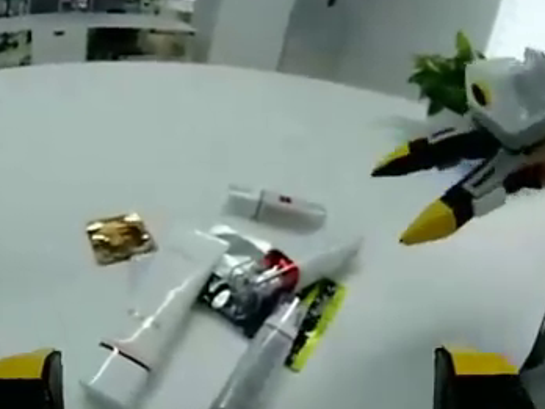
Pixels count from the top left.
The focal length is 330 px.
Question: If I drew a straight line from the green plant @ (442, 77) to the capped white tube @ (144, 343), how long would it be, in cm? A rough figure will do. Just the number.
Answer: 109

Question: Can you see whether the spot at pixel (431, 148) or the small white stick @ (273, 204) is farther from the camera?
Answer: small white stick @ (273, 204)

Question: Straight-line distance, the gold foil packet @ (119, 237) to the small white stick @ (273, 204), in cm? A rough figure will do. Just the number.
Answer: 18

